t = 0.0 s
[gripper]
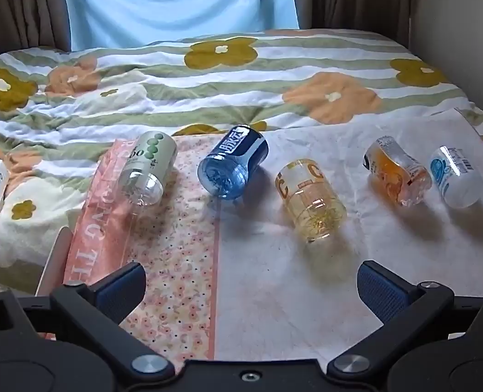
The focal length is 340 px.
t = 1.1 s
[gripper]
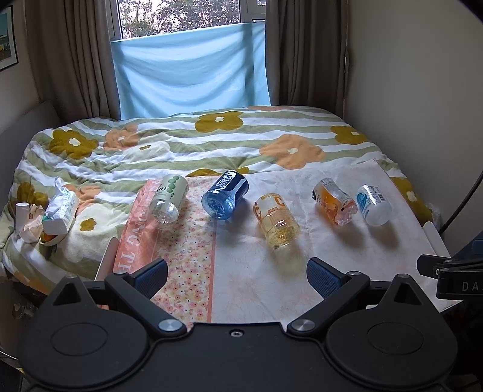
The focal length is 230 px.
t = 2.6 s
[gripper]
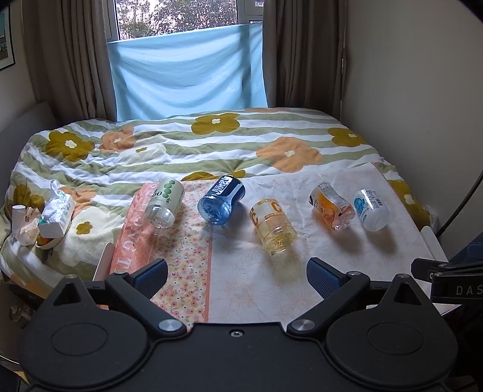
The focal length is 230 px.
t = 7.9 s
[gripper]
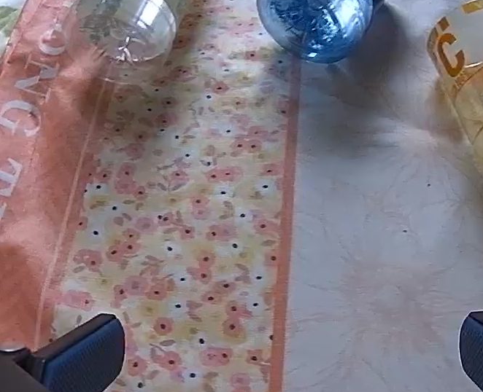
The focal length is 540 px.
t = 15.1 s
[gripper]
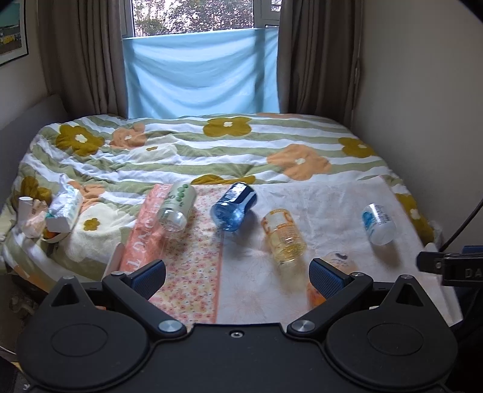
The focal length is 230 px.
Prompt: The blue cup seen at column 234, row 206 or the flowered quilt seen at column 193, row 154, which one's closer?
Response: The blue cup is nearer.

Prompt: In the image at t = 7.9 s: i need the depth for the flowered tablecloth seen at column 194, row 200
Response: 0.270 m or so.

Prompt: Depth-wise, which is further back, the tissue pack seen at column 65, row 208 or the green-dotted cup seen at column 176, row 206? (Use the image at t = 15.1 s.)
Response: Looks like the tissue pack.

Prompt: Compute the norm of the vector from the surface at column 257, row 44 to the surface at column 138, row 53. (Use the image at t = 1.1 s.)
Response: I'd say 0.842 m.

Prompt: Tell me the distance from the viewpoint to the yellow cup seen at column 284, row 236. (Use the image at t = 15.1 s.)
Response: It's 0.358 m away.

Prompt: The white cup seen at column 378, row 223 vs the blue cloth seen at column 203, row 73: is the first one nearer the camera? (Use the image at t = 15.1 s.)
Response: Yes

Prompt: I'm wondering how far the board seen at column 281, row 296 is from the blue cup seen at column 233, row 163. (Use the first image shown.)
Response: About 0.164 m.

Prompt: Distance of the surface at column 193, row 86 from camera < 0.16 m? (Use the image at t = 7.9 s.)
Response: No

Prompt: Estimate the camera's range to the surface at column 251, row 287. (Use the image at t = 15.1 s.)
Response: Estimated at 0.350 m.

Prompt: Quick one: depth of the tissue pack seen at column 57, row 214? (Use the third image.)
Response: I'd estimate 0.583 m.

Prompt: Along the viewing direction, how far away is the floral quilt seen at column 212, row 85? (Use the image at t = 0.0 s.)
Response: It's about 1.009 m away.

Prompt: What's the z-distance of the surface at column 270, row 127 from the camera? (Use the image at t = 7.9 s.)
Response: 0.288 m from the camera.

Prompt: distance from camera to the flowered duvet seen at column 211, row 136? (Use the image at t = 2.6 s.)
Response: 1.072 m, roughly.

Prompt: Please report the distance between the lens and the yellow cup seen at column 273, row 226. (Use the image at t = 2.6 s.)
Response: I'd say 0.350 m.

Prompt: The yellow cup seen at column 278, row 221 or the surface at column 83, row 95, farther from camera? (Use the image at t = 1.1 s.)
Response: Looks like the surface at column 83, row 95.

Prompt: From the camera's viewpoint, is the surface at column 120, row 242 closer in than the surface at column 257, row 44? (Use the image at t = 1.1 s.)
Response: Yes

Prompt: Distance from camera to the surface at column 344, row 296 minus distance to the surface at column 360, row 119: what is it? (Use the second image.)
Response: -1.127 m.

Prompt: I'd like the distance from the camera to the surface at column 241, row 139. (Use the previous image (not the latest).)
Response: Close to 0.286 m.

